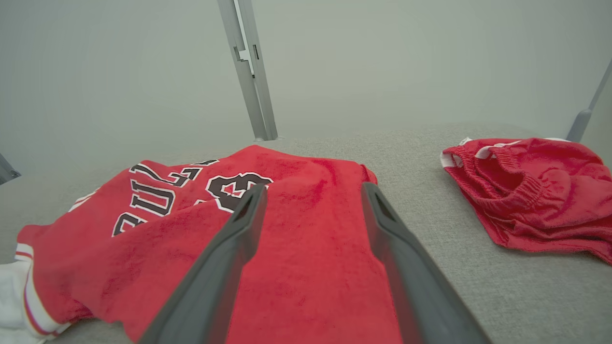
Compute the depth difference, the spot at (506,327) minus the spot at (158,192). about -7.0 cm
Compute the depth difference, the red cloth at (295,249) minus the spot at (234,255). about 12.6 cm
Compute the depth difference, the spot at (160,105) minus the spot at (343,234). about 49.2 cm
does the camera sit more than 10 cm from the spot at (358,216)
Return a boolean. true
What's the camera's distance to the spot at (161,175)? about 23.7 cm
